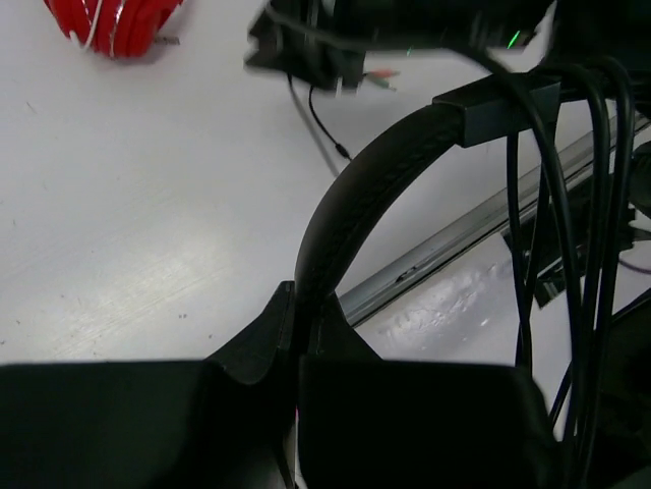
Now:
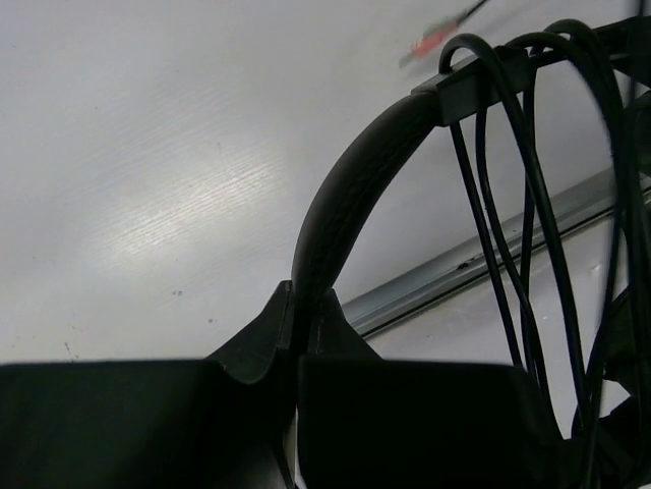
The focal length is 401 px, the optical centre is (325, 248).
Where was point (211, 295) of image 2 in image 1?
[211, 317]
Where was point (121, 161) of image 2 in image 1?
[138, 217]
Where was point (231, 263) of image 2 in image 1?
[226, 289]
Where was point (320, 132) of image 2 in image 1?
[287, 188]
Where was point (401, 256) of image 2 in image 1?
[354, 273]
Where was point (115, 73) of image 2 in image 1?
[134, 155]
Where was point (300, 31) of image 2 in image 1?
[267, 121]
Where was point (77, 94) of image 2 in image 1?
[104, 170]
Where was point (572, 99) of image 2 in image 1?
[455, 157]
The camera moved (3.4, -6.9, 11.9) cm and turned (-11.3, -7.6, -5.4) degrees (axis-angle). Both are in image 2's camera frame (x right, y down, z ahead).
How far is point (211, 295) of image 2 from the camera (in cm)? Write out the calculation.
In image 1: (211, 317)
Lens distortion: small
Corrected for the turn = (211, 317) rotated by (11.3, 7.6, 5.4) degrees = (266, 228)
Parallax in y = 228 − 295 = -67 px
Pixels from centre = 228 − 248 = -20 px
Depth = (focal length × move down − pixels from centre × move ahead) / parallax = (401 × (-6.9) − (-20) × 11.9) / (-67) = (-2766.9 − (-238)) / (-67) = -2528.9 / (-67) = 37.7 cm
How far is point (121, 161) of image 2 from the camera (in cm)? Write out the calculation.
In image 1: (138, 217)
Lens distortion: small
Corrected for the turn = (138, 217) rotated by (11.3, 7.6, 5.4) degrees = (201, 124)
Parallax in x = 201 − 121 = 80 px
Pixels from centre = 201 − 325 = -124 px
Depth = (focal length × move right − pixels from centre × move ahead) / parallax = (401 × 3.4 − (-124) × 11.9) / 80 = (1363.4 − (-1475.6)) / 80 = 2839 / 80 = 35.5 cm
